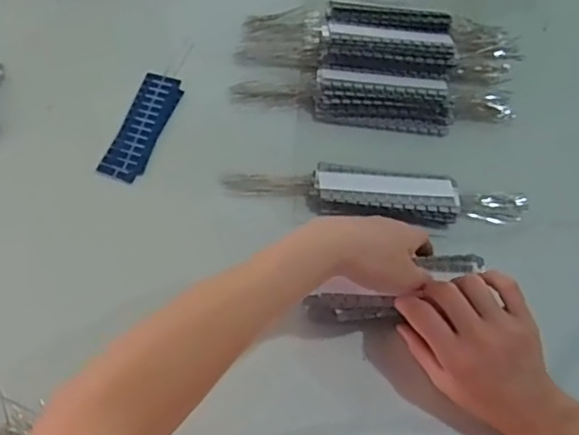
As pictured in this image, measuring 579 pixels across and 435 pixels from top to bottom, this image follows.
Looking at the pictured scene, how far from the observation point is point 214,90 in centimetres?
65.3

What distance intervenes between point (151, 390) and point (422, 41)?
47.6cm

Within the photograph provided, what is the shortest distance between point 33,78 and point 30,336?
0.273 meters

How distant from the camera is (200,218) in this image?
0.589 meters

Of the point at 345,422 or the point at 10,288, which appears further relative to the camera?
the point at 10,288

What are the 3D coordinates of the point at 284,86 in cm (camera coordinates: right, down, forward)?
(-0.8, -13.8, 66.6)

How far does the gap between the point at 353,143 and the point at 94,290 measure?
30.3 centimetres

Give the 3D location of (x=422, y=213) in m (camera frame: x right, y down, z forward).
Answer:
(0.122, -0.003, 0.588)

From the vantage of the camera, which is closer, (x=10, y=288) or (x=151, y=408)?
(x=151, y=408)

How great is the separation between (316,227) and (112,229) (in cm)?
26.3

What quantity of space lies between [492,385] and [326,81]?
1.089 feet

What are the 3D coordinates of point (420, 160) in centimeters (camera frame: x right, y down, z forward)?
(13.7, -6.0, 67.4)

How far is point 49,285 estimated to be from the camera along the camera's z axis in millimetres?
589

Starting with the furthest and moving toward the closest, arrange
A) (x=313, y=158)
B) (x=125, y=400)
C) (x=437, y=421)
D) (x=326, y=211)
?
(x=313, y=158), (x=326, y=211), (x=437, y=421), (x=125, y=400)

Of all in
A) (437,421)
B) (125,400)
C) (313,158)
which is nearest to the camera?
(125,400)

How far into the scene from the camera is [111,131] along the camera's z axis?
61.7 centimetres

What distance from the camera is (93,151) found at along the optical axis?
599 mm

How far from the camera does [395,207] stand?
1.919 feet

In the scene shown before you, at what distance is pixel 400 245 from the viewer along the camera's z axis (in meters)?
0.456

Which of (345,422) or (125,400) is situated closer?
(125,400)

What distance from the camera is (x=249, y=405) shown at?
50.2 cm

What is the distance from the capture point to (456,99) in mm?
654

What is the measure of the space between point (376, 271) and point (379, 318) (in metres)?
0.091
